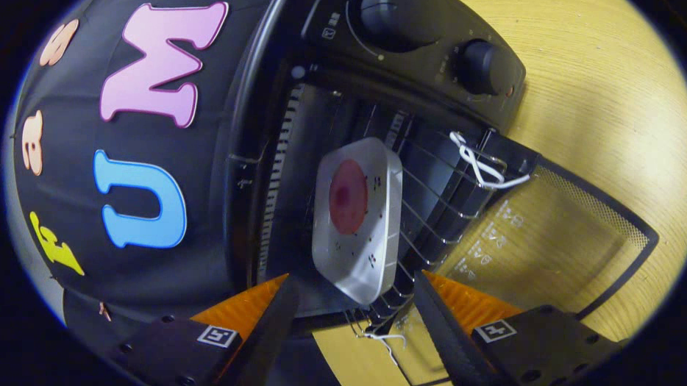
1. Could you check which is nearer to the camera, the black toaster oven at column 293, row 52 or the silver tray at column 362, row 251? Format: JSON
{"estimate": "black toaster oven"}
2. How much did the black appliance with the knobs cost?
The photo doesn't show its price, so I can't tell.
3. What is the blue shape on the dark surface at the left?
A letter U
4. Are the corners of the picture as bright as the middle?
No, the corners are dark, with a rounded black edge around the view.
